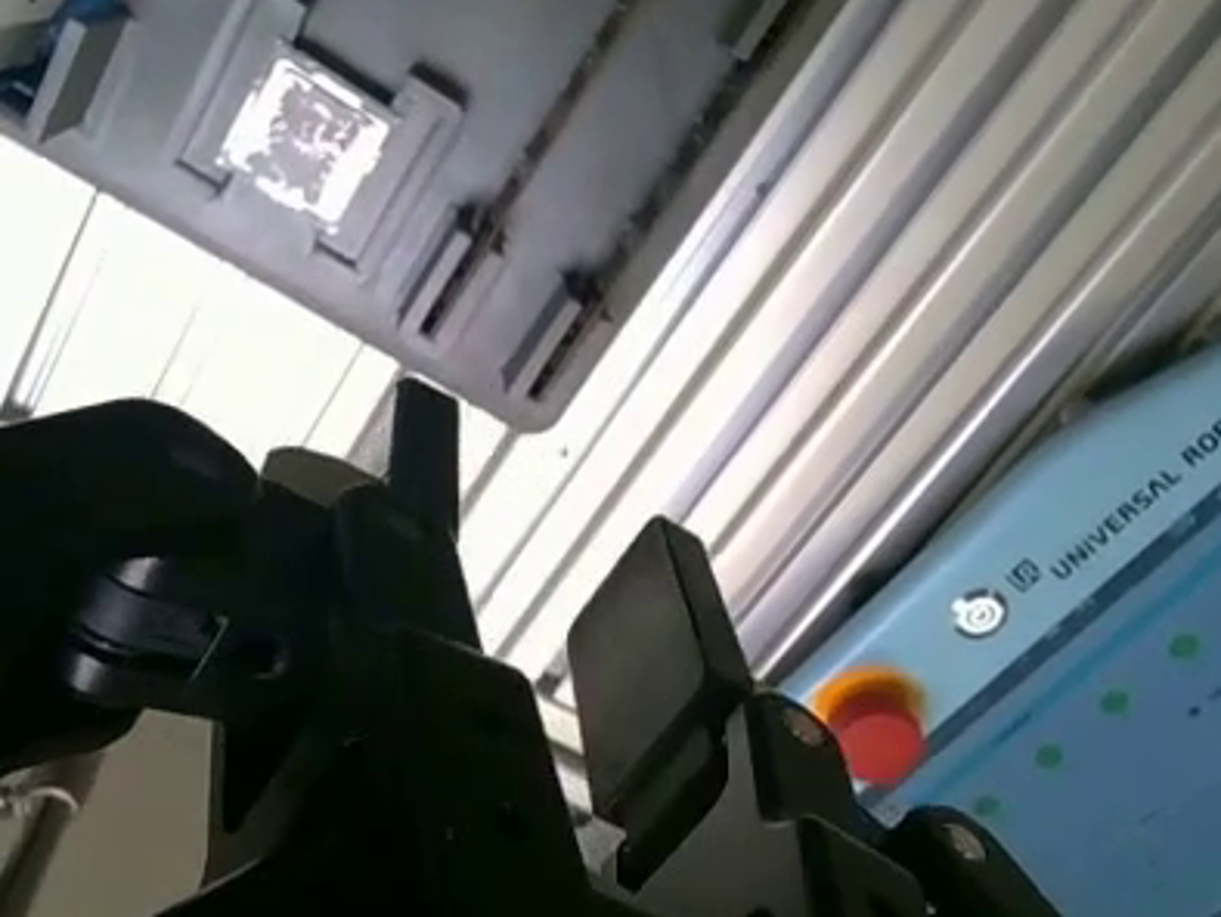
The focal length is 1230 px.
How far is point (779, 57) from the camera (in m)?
0.323
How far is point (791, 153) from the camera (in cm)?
34.6
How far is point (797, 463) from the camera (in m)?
0.392
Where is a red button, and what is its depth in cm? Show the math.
Pixel: (875, 723)
Edges: (861, 689), (898, 781)
Size in the image = √((898 - 861)² + (781 - 689)²) = 99 px
Physical size ≈ 3.1 cm
Distance = focal length · physical size / size in the image = 1230 · 3.1 / 99 = 38.5 cm
